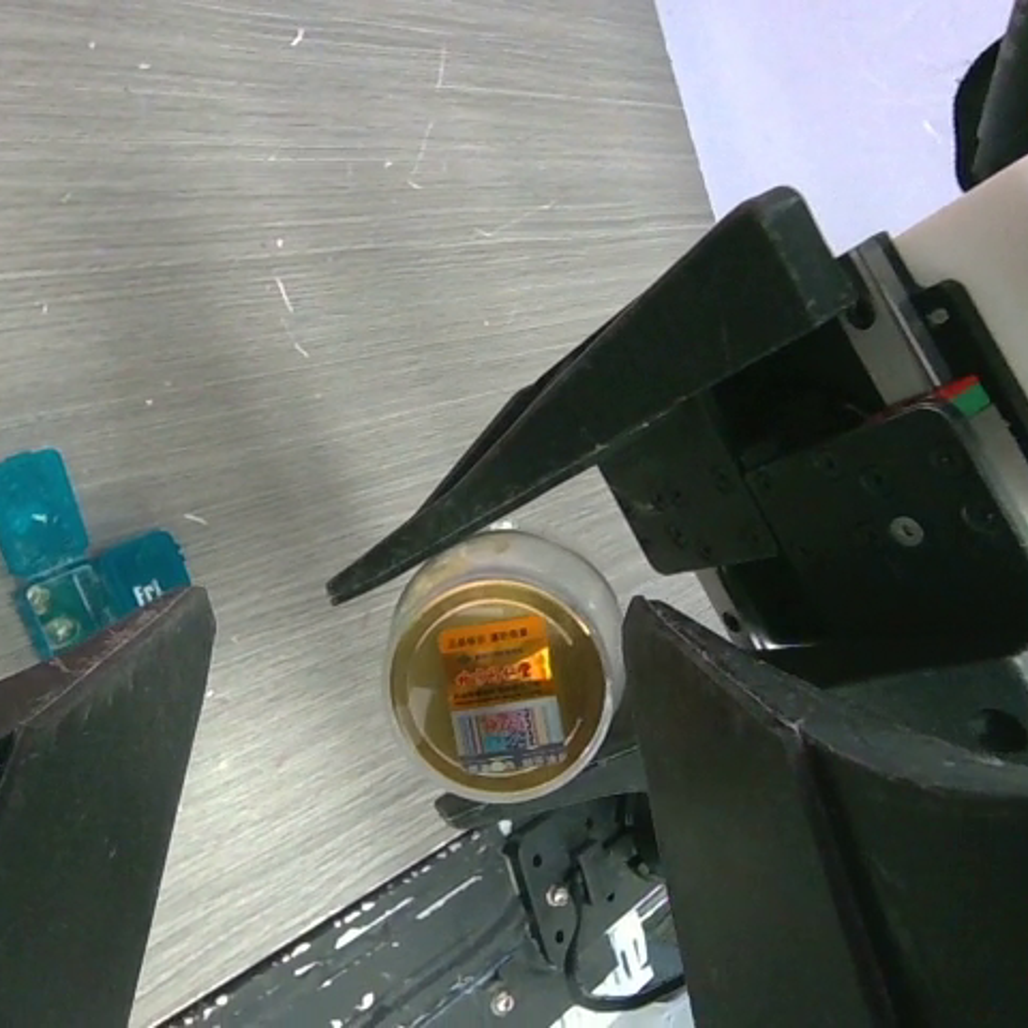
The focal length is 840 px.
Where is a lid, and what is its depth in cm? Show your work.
Position in the image: (24, 491)
Opposite edges: (14, 458), (54, 568)
Size in pixels = √((54 − 14)² + (568 − 458)²) = 117 px
True size ≈ 4.0 cm
Distance from the camera = focal length × true size / size in pixels = 840 × 4.0 / 117 = 28.7 cm
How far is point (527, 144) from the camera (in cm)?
49.8
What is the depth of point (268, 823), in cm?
34.1
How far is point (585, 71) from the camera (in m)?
0.54
